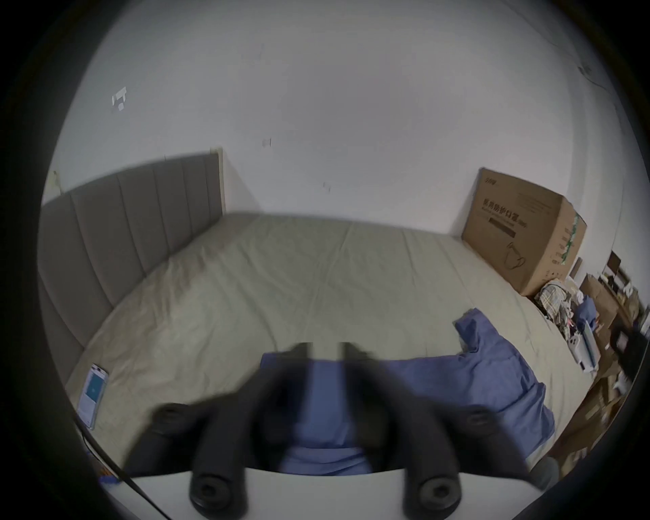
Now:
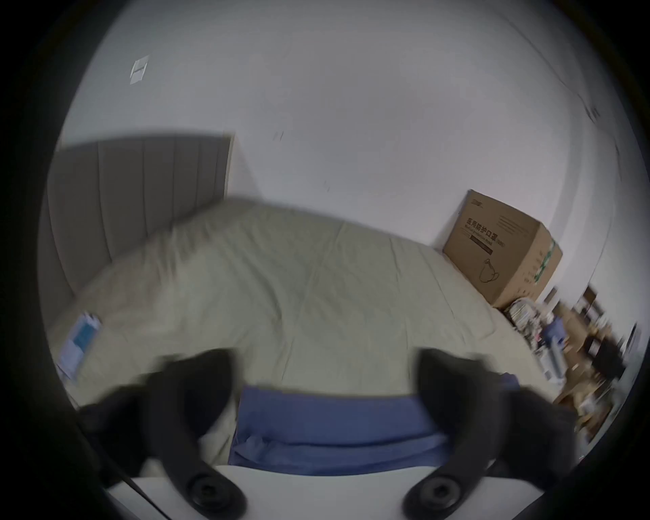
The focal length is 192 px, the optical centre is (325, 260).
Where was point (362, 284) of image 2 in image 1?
[372, 298]
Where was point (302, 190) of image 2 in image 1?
[302, 195]
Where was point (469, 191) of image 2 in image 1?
[481, 169]
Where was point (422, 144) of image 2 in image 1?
[422, 125]
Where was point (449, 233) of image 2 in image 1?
[466, 217]
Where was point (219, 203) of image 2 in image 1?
[218, 223]
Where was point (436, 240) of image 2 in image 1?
[453, 227]
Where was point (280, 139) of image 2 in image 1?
[269, 146]
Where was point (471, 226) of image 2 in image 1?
[488, 208]
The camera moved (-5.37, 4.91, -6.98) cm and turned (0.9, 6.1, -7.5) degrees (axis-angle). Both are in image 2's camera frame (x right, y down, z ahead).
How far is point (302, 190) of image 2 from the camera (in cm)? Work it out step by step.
Match in image 1: (302, 195)
Lens distortion: small
Without the rotation = (302, 195) rotated by (-0.9, -6.1, 7.5) degrees = (290, 194)
Disparity in x = 290 - 302 = -12 px
Pixels from centre = 290 - 325 = -35 px
Depth = (focal length · move right - pixels from centre · move ahead) / disparity = (192 · (-5.37) - (-35) · (-6.98)) / (-12) = (-1031.04 - 244.3) / (-12) = -1275.34 / (-12) = 106.3 cm
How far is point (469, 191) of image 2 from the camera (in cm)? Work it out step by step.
Match in image 1: (481, 169)
Lens distortion: too large to triangulate
Depth ≈ 102.6 cm
